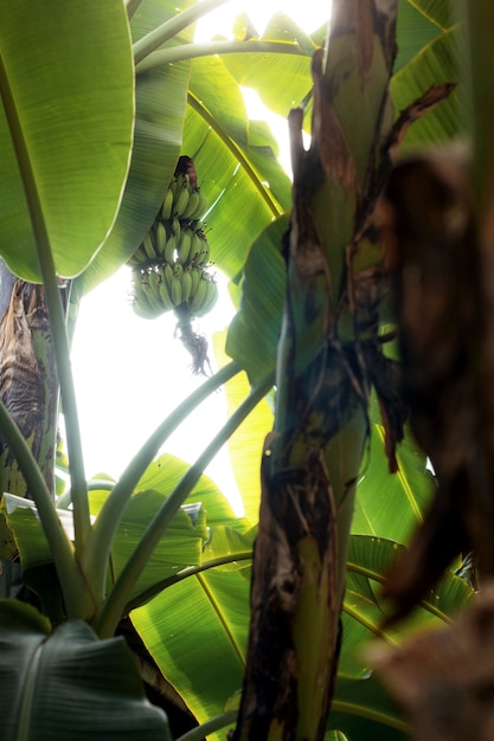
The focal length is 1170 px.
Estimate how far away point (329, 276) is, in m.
2.23
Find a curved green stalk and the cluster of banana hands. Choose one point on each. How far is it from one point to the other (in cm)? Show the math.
Curved green stalk: at (167, 516), depth ≈ 274.3 cm
Cluster of banana hands: at (175, 253), depth ≈ 387.9 cm
Offset across the image ≈ 73.4 cm
Depth offset = 387.9 - 274.3 = 113.6 cm
Total distance = √(offset across the image² + depth offset²) = √(73.4² + 113.6²) = 135.2 cm
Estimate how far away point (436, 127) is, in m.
2.75
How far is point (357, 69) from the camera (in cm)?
232.4
